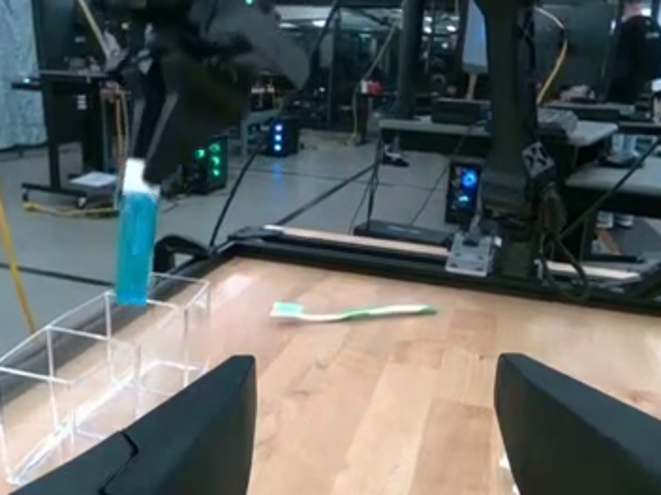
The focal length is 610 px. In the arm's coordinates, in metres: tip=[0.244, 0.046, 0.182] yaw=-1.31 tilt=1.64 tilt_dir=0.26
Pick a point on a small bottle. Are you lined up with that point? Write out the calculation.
Small bottle: pixel (138, 203)
Going straight down, the gripper lands: below the image
Error right in the image ≈ -0.120 m
Error up in the image ≈ 0.268 m
Image right, in the arm's axes = (cos(yaw), sin(yaw)) = (cos(-1.31), sin(-1.31)) = (0.258, -0.966)
Image up, in the arm's axes = (-sin(yaw), cos(yaw)) = (0.966, 0.258)
Move = error right × image right + error up × image up = -0.120 × (0.258, -0.966) + 0.268 × (0.966, 0.258) = (0.228, 0.185) m
New position = tip + move = (0.244, 0.046) + (0.228, 0.185) = (0.472, 0.231) m
Length of the move = √(0.228² + 0.185²) = 0.294 m
Lined up (within 0.02 m)? 0.294 ≥ 0.02, so no
